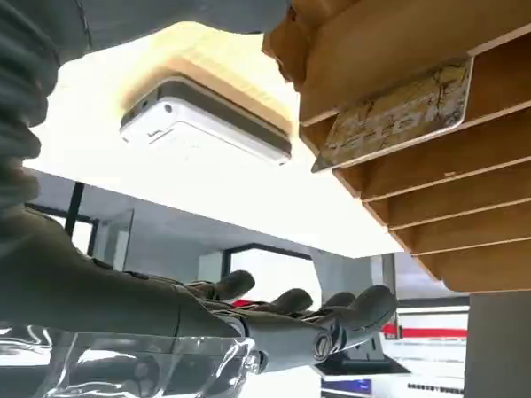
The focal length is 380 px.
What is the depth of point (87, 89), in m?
0.27
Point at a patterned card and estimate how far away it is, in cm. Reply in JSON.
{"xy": [395, 117], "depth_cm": 12.3}
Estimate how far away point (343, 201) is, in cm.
48.6
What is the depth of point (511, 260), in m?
0.20
